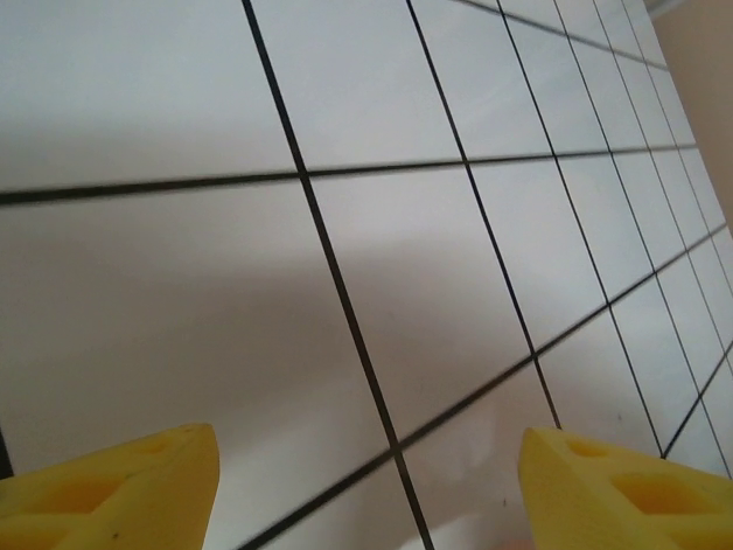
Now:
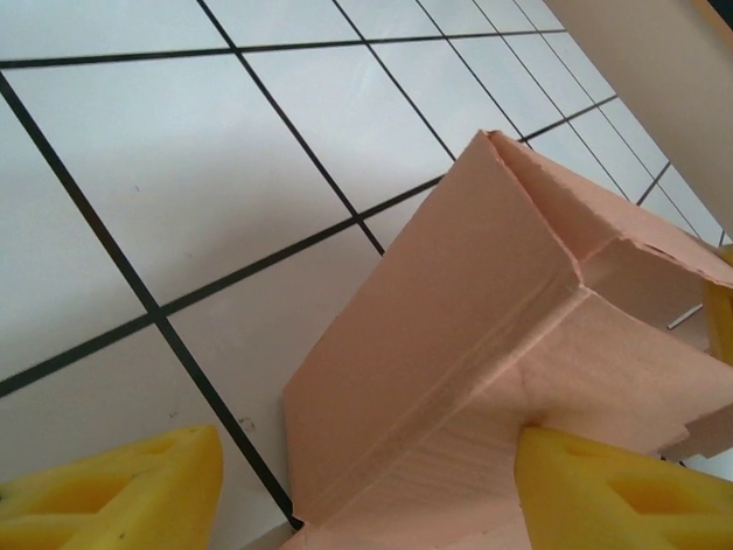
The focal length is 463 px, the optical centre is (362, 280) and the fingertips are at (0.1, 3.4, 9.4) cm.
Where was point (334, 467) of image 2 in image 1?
out of view
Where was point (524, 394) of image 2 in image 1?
out of view
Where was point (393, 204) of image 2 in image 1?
[559, 343]
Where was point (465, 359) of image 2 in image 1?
out of view
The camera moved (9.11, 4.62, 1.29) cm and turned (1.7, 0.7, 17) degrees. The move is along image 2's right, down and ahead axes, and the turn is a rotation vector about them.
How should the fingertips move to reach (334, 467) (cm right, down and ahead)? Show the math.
Same point in image 1: out of view, so can't triangulate
Depth ~ 10.7 cm
Right of the camera = (x - centre x) * depth / focal length = (334 - 362) * 10.7 / 463 = -0.6 cm
Down from the camera = (y - centre y) * depth / focal length = (467 - 280) * 10.7 / 463 = 4.3 cm
Offset = (right, down, depth) - fingertips = (-0.6, 4.3, 10.7) - (0.1, 3.4, 9.4) = (-0.7, 0.9, 1.3) cm
Would closing now pinch that exact spot? maybe
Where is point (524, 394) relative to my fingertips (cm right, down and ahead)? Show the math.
Same point in image 1: out of view, so can't triangulate
Depth ~ 8.0 cm
Right of the camera = (x - centre x) * depth / focal length = (524 - 362) * 8.0 / 463 = 2.8 cm
Down from the camera = (y - centre y) * depth / focal length = (394 - 280) * 8.0 / 463 = 2.0 cm
Offset = (right, down, depth) - fingertips = (2.8, 2.0, 8.0) - (0.1, 3.4, 9.4) = (2.7, -1.4, -1.4) cm
Would closing now pinch that exact spot? no
